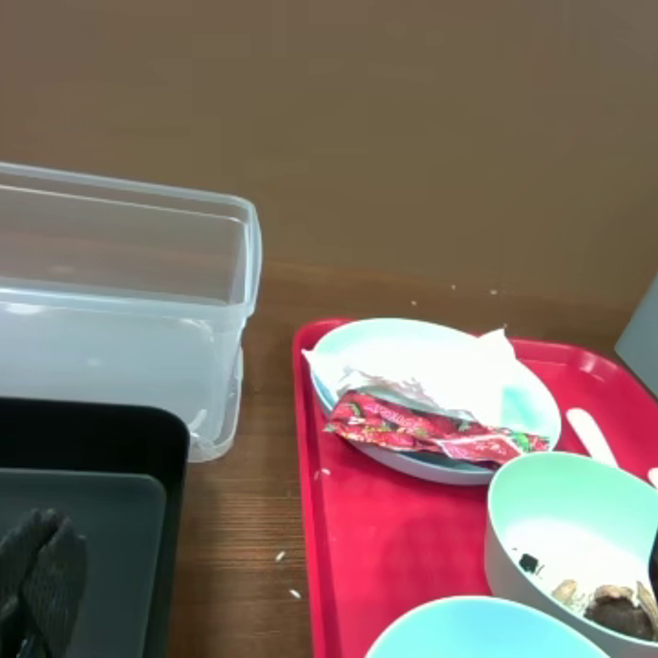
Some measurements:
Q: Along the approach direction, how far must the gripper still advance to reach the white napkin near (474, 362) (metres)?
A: 0.354 m
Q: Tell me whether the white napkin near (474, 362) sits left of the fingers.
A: no
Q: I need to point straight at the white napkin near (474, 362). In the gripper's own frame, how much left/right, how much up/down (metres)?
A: right 0.086 m, down 0.165 m
